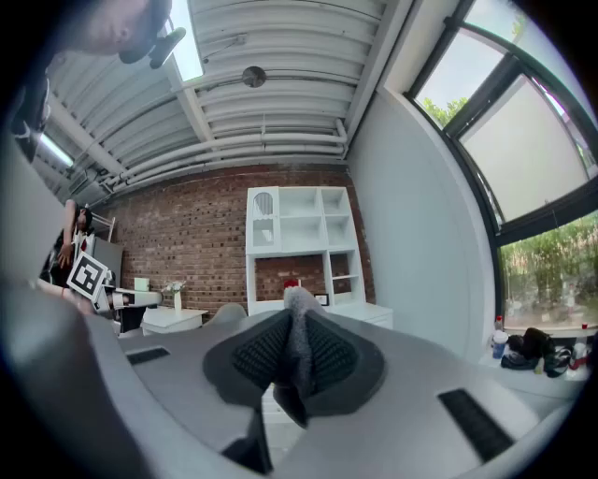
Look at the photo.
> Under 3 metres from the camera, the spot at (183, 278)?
yep
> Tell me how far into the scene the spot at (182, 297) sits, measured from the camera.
~124.2 centimetres
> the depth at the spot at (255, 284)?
~136.3 centimetres
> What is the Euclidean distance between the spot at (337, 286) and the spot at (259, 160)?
~190.4 centimetres
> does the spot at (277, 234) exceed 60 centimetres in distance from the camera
yep
